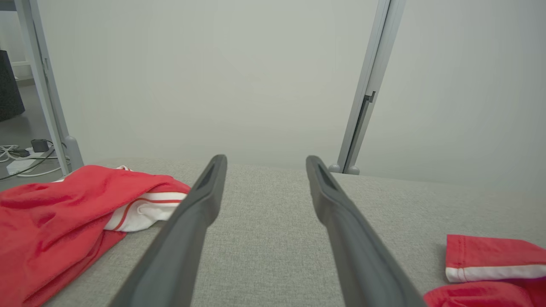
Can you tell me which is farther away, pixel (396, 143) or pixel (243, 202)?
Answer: pixel (396, 143)
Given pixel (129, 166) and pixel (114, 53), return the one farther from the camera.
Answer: pixel (114, 53)
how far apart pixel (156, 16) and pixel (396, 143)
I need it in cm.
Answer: 81.8
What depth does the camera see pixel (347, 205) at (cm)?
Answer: 7.5
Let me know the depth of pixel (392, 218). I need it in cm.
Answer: 30.9
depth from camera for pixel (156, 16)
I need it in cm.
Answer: 55.7
